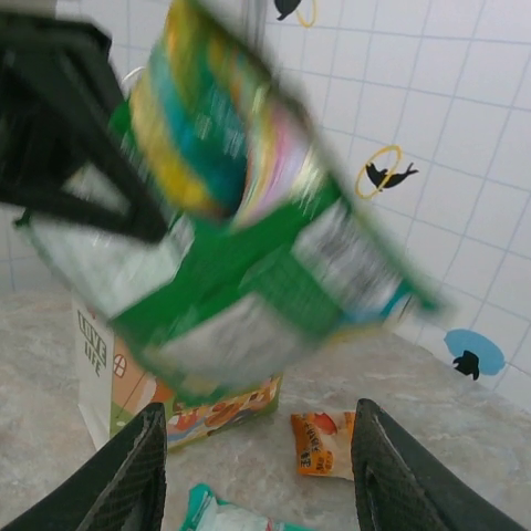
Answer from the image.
**Question:** Suppose a pointer is wrongly resting on the small orange packet seen at x=322, y=434 instead of the green packet seen at x=209, y=513. To fix it, should it slide left or right in the picture?
[1] left
[2] right
**Answer:** 1

**Question:** If a divider were set up midway between the green packet seen at x=209, y=513 and the small orange packet seen at x=322, y=434, which compartment would the green packet seen at x=209, y=513 end up in, from the camera's view: left or right?
[1] right
[2] left
**Answer:** 2

